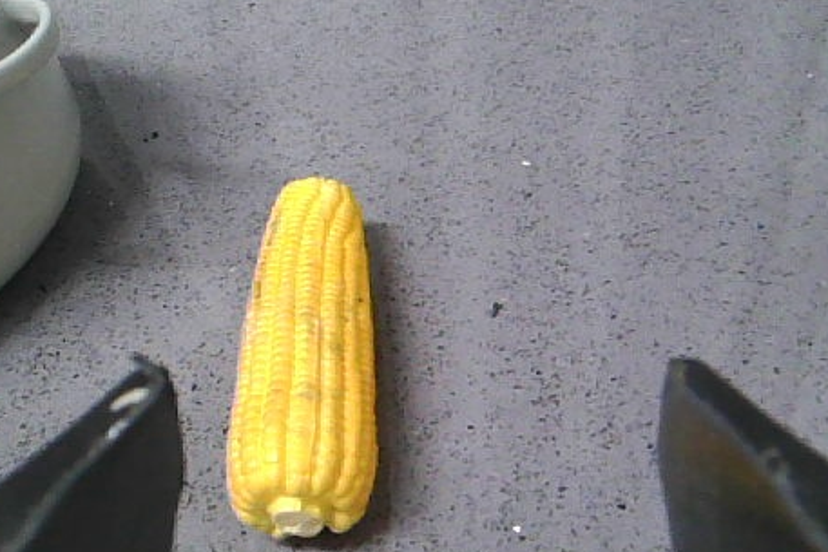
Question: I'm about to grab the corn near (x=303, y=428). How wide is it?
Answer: ~4.8cm

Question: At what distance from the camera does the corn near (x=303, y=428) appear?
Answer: ~28.7cm

